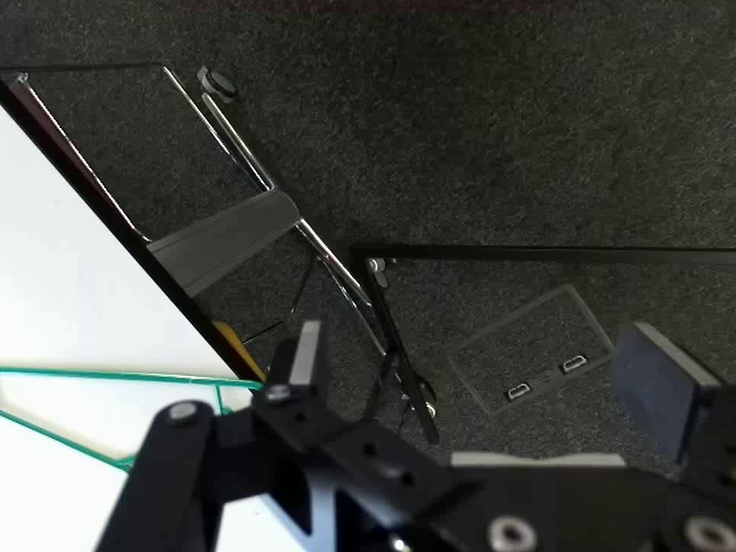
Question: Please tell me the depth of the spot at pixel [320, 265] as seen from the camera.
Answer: 126.6 centimetres

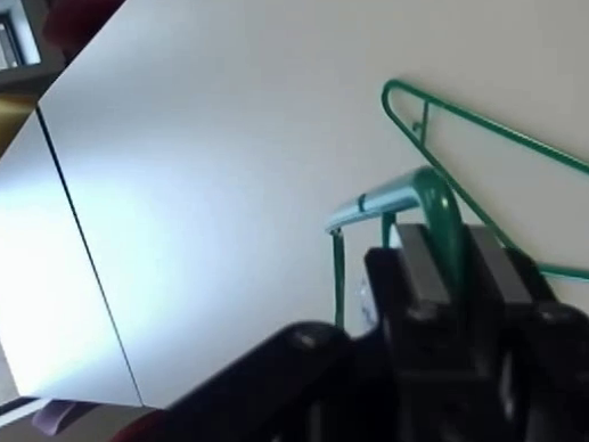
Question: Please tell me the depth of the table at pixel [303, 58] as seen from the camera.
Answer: 89.8 centimetres

